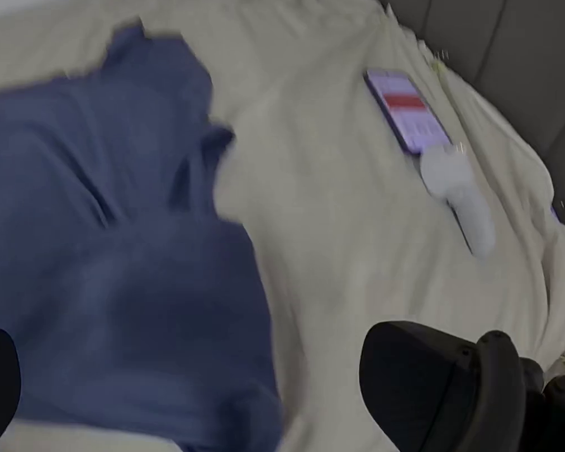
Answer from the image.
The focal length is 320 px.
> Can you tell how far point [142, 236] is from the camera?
23.8 cm.
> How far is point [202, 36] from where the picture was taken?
46.7 cm.
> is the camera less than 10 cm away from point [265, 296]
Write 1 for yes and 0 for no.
0
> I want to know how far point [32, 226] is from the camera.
23.4 cm.
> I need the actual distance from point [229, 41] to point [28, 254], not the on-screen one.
44.1 cm.
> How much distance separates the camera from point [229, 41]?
46.1 cm.
